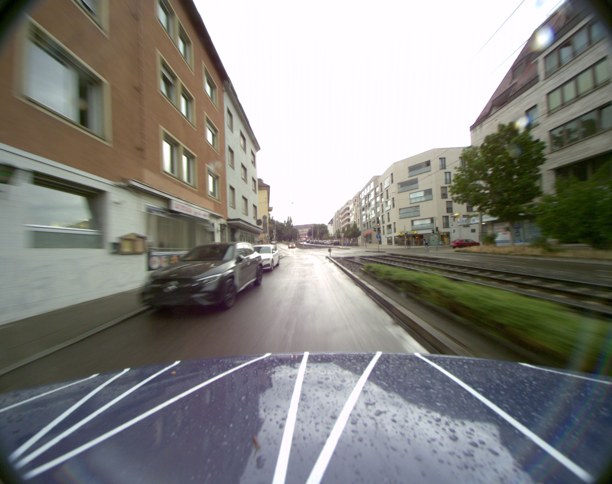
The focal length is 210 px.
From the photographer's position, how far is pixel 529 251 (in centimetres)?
1525

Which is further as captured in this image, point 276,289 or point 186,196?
point 186,196

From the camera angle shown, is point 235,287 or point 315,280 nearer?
point 235,287

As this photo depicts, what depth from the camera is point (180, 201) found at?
1006 cm

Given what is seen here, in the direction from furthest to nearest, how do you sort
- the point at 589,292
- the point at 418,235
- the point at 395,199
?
the point at 418,235
the point at 395,199
the point at 589,292

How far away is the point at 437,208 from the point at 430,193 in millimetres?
4465

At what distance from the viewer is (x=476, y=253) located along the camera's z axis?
63.7 ft

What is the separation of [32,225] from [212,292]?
466 cm

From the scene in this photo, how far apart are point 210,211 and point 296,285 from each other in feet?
26.5

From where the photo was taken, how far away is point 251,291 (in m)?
7.52

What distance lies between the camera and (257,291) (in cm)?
751

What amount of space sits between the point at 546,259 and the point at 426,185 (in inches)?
1314

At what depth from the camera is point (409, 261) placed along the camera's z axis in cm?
1648

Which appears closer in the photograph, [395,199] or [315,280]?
[315,280]

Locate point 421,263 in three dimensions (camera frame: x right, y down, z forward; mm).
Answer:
(8054, 1311, 15167)

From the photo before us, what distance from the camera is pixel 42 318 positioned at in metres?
4.71

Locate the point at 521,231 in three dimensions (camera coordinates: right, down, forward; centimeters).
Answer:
(2125, -123, 2129)

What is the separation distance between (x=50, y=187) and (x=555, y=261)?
23.1 meters

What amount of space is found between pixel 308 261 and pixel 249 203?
31.0 ft

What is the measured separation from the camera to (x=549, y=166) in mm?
17953

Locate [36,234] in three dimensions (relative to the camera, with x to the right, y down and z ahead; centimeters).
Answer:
(-605, -21, 481)

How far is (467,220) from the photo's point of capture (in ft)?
86.8

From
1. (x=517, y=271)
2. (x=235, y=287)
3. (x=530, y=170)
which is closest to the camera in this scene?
(x=235, y=287)
